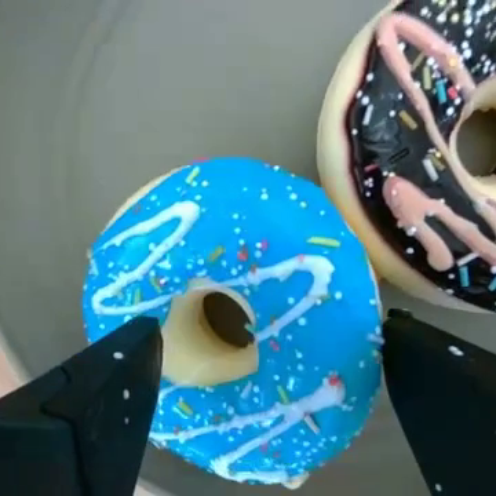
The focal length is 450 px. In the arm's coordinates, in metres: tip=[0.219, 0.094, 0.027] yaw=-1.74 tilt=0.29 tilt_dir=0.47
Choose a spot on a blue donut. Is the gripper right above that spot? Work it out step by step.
Blue donut: pixel (229, 324)
Spot straight below the gripper: (271, 326)
Offset right in the picture: about -0.012 m
Offset up in the picture: about -0.003 m
Picture right, in the arm's axes = (cos(yaw), sin(yaw)) = (cos(-1.74), sin(-1.74)) = (-0.168, -0.986)
Picture up, in the arm's axes = (-sin(yaw), cos(yaw)) = (0.986, -0.168)
Move = offset right * picture right + offset up * picture up = -0.012 * (-0.168, -0.986) + (-0.003) * (0.986, -0.168) = (-0.001, 0.012) m
New position = tip + move = (0.219, 0.094) + (-0.001, 0.012) = (0.218, 0.106) m
Distance to move = sqrt((-0.001)^2 + 0.012^2) = 0.012 m
Lined up (within 0.02 m)? 0.012 < 0.02, so yes
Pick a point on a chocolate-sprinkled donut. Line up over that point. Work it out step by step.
Chocolate-sprinkled donut: pixel (495, 143)
Spot straight below the gripper: (271, 326)
Offset right in the picture: about 0.054 m
Offset up in the picture: about 0.045 m
Picture right, in the arm's axes = (cos(yaw), sin(yaw)) = (cos(-1.74), sin(-1.74)) = (-0.168, -0.986)
Picture up, in the arm's axes = (-sin(yaw), cos(yaw)) = (0.986, -0.168)
Move = offset right * picture right + offset up * picture up = 0.054 * (-0.168, -0.986) + 0.045 * (0.986, -0.168) = (0.035, -0.061) m
New position = tip + move = (0.219, 0.094) + (0.035, -0.061) = (0.254, 0.033) m
Distance to move = sqrt(0.035^2 + (-0.061)^2) = 0.070 m
Already lined up (within 0.02 m)? 0.070 >= 0.02, so no
